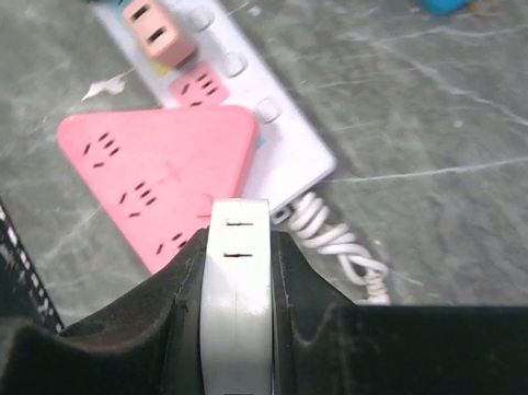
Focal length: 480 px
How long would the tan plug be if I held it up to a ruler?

Roughly 4.9 cm

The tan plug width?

Roughly 2.8 cm

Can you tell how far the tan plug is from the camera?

Roughly 30.1 cm

